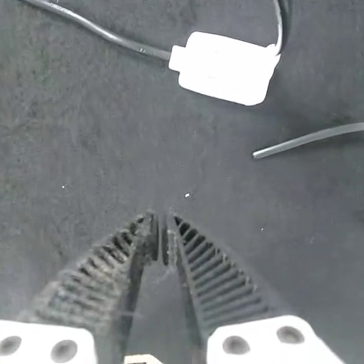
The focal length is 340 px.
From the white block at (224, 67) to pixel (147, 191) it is 8.5cm.
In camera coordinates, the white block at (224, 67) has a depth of 19.6cm.
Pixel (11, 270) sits 20.6cm from the camera.
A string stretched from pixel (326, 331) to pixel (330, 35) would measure 18.8cm.
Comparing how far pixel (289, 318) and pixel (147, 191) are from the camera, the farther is pixel (147, 191).
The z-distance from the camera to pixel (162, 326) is 21.8cm.
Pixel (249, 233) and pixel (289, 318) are 13.8cm apart.
